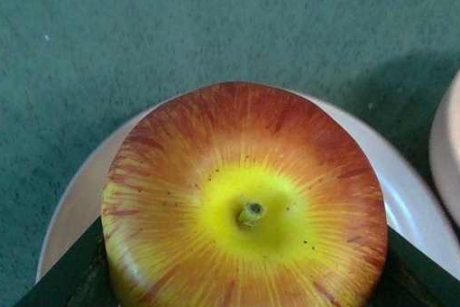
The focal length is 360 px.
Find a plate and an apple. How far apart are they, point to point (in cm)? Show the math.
Plate: pixel (416, 213), depth ≈ 17.9 cm
Apple: pixel (243, 209), depth ≈ 7.7 cm
Offset across the image ≈ 10.2 cm
Depth offset = 17.9 − 7.7 = 10.2 cm
Straight-line distance = √(offset across the image² + depth offset²) = √(10.2² + 10.2²) = 14.4 cm
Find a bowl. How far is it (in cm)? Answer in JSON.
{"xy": [458, 177], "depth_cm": 15.5}
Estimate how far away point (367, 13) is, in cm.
26.8
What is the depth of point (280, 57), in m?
0.254
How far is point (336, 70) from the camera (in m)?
0.247
